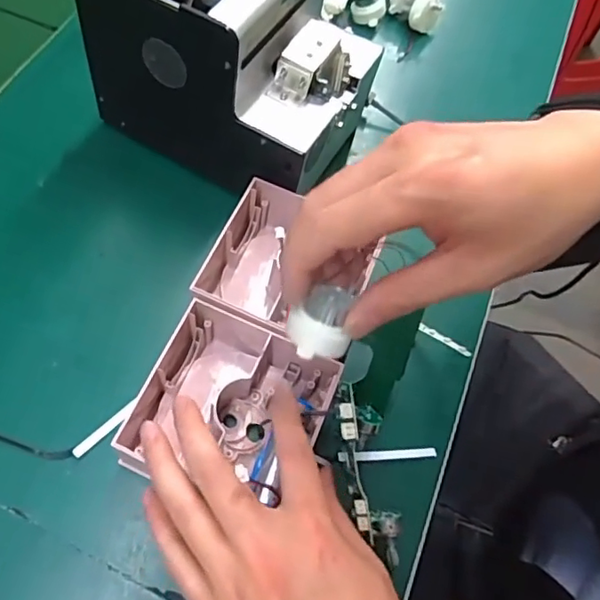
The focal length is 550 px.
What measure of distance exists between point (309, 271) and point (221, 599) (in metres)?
0.150

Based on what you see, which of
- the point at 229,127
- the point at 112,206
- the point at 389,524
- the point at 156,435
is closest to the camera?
the point at 156,435

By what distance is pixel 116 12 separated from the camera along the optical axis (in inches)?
13.02

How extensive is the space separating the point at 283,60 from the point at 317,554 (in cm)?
29.5

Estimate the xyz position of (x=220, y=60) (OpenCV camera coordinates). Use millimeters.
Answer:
(-51, -145, 323)

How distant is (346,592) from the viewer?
0.234 metres

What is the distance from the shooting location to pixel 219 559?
250mm

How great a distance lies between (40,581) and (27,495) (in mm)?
47

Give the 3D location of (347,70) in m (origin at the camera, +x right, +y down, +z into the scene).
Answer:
(0.029, -0.163, 0.389)

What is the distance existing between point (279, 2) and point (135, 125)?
151mm

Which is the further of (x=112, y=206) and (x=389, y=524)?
(x=112, y=206)

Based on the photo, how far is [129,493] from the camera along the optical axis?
32.0 centimetres

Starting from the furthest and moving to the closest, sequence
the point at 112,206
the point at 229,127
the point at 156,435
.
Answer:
the point at 112,206 → the point at 229,127 → the point at 156,435

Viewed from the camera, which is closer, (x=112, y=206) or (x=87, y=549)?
(x=87, y=549)

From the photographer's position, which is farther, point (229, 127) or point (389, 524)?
point (229, 127)

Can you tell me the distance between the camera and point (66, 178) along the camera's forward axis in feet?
1.347

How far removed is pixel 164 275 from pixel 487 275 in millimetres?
234

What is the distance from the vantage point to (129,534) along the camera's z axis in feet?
1.021

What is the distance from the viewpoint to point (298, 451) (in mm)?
277

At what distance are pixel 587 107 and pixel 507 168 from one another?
73 millimetres

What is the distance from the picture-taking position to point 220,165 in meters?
0.406

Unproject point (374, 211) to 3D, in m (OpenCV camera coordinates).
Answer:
(0.027, -0.037, 0.226)

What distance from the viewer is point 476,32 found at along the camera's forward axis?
0.601 meters
